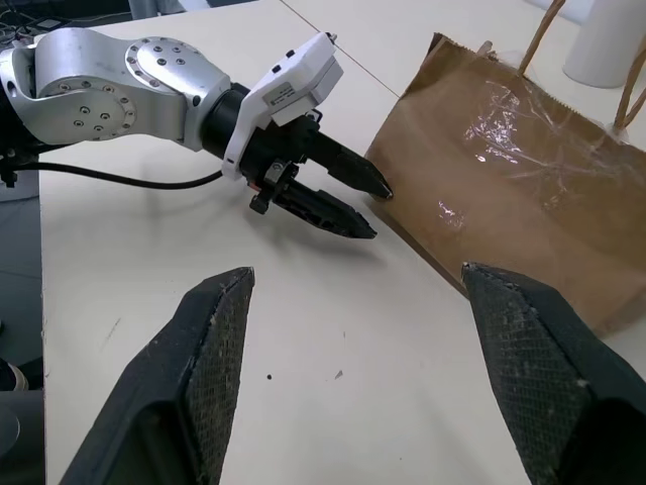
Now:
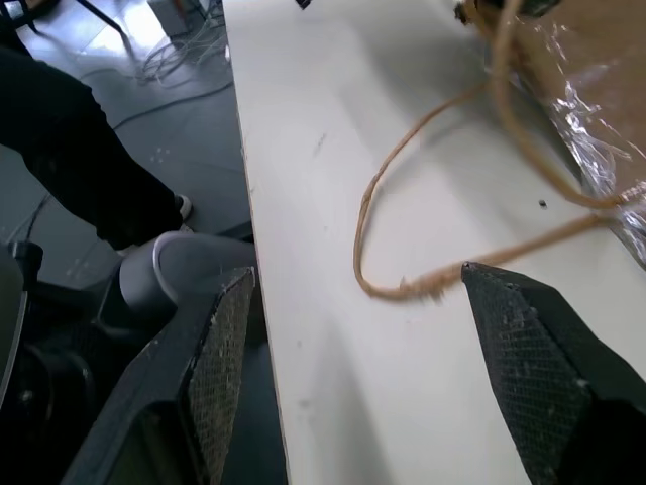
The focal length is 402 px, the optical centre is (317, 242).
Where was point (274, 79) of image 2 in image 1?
[89, 266]
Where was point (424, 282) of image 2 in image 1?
hidden
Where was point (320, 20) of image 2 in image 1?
[134, 214]
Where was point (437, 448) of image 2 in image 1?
out of view
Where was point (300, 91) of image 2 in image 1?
[112, 279]
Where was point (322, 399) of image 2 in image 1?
out of view
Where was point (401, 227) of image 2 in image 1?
hidden
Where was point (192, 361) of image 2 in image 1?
on the gripper
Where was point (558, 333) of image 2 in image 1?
on the gripper
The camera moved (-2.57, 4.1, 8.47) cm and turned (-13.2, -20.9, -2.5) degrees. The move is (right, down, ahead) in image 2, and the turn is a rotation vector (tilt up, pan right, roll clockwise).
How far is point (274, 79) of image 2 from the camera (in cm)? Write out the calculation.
Match in image 1: (89, 266)
Lens distortion: small
Corrected for the turn = (89, 266) rotated by (13.2, 20.9, 2.5) degrees = (256, 168)
Disparity in y = 168 - 79 = 89 px
Pixels from centre = 168 - 242 = -74 px
Depth = (focal length · move down - pixels from centre · move ahead) / disparity = (402 · 4.1 - (-74) · 8.47) / 89 = (1648.2 - (-626.78)) / 89 = 2274.98 / 89 = 25.6 cm
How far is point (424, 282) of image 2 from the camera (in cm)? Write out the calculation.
Match in image 1: hidden, so can't triangulate
Depth ≈ 15.9 cm
